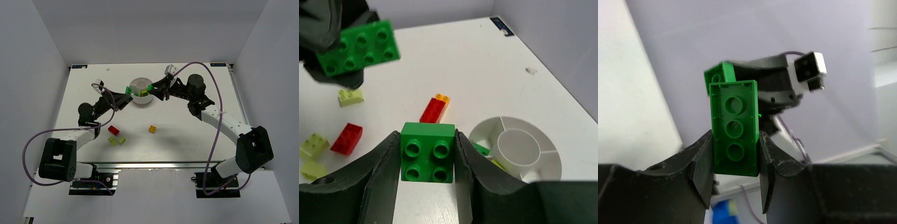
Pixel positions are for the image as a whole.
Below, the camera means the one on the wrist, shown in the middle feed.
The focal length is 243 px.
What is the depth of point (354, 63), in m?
0.20
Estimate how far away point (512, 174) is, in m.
0.35
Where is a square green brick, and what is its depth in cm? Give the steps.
Position in the image: (427, 152)
Edges: (425, 181), (428, 123)
Size in the image = √((428 − 425)² + (181 − 123)²) = 58 px
True size ≈ 3.5 cm
Distance from the camera = focal length × true size / size in the image = 243 × 3.5 / 58 = 14.7 cm
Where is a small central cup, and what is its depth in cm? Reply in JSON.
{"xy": [519, 144], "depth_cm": 37.8}
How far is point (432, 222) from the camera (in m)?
0.38
